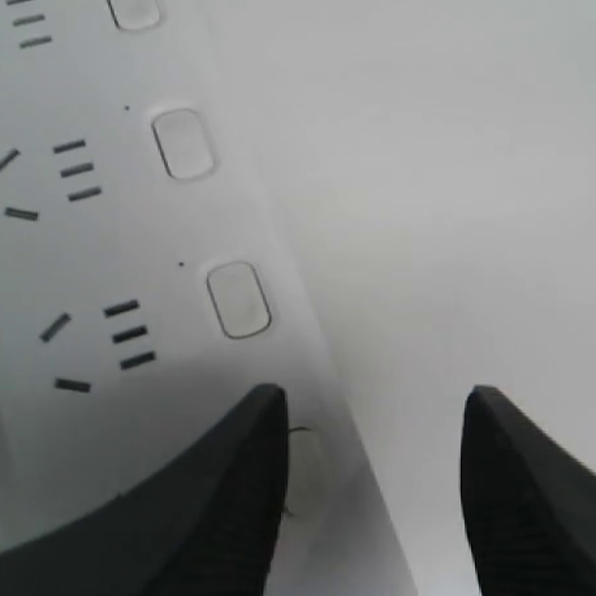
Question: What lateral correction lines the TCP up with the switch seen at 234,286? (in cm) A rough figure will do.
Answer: 3 cm to the left, roughly.

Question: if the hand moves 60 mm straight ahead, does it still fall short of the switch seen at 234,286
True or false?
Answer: False

